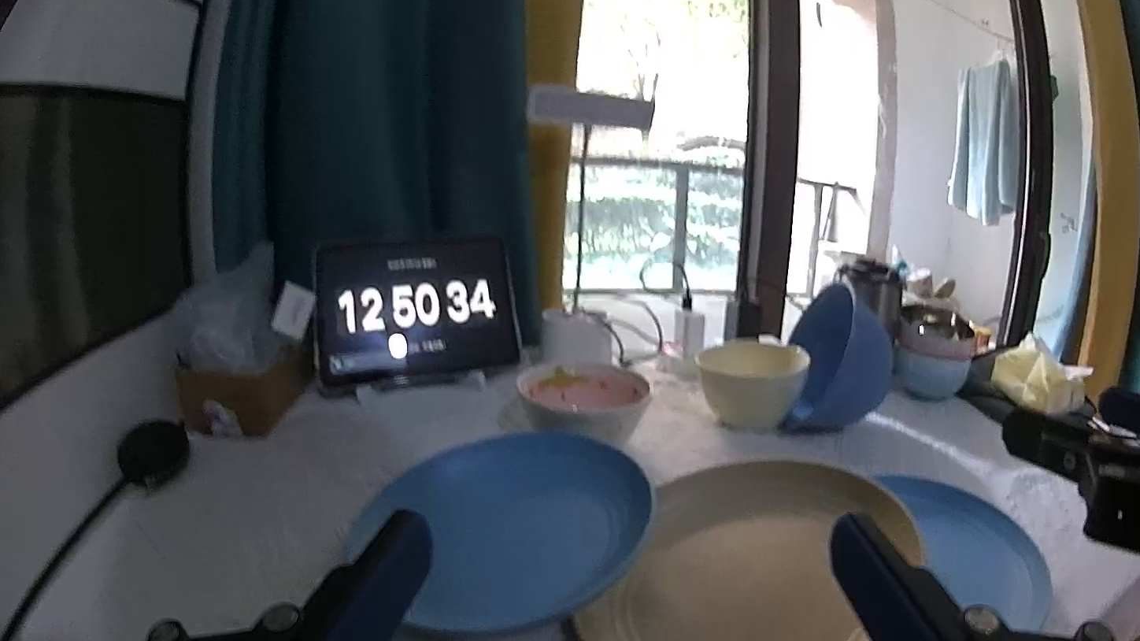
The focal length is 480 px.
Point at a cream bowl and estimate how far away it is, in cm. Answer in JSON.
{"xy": [749, 382], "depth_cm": 44.2}
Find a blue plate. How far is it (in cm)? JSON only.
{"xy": [535, 520], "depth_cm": 31.8}
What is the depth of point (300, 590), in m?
0.227
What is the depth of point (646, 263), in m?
2.277
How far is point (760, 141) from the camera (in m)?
0.710
